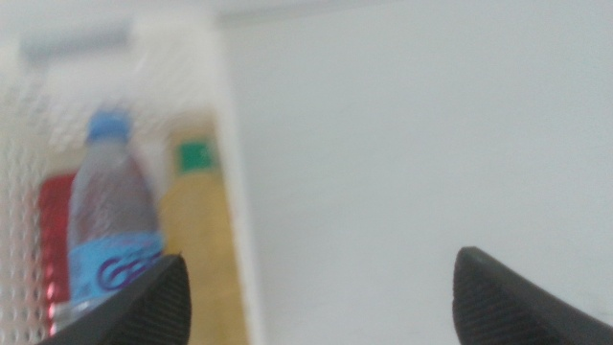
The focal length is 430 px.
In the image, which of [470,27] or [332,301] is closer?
[332,301]

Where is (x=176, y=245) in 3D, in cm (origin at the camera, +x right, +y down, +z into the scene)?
(-10.5, 5.5, 34.0)

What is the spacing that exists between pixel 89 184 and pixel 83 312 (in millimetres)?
92

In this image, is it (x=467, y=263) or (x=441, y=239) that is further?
(x=441, y=239)

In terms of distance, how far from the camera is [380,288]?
0.409 meters

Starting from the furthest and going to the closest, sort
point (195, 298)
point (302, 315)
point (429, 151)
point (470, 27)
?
1. point (470, 27)
2. point (429, 151)
3. point (302, 315)
4. point (195, 298)

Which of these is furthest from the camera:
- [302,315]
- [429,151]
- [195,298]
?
[429,151]

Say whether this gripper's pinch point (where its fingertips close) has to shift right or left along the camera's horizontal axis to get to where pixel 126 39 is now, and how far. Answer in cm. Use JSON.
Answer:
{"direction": "left", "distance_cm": 13.5}

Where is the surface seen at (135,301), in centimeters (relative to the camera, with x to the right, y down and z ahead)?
(-3.6, 2.6, 8.9)

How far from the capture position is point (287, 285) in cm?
40.6

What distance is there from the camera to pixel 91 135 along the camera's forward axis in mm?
354

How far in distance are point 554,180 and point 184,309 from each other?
1.444 feet

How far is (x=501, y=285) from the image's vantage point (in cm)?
9.2

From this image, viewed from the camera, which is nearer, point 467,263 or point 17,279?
point 467,263

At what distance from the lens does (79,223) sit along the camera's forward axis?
316mm

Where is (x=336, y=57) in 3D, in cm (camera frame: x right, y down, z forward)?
(2.8, -13.1, 48.3)

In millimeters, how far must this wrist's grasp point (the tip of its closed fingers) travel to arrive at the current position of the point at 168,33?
255

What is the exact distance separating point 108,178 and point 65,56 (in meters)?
0.092

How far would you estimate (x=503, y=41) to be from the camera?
0.497 meters

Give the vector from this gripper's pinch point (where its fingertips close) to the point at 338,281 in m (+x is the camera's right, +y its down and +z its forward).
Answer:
(0.022, 0.072, 0.291)

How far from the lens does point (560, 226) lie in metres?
0.434

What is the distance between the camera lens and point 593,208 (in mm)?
442

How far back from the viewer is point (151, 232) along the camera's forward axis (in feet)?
1.033

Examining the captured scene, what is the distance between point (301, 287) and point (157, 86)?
219 mm

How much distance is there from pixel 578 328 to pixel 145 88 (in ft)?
1.176

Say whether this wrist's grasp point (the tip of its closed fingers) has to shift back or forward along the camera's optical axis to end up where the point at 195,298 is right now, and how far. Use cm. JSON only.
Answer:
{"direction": "forward", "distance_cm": 20.6}

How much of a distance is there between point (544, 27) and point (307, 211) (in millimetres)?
352
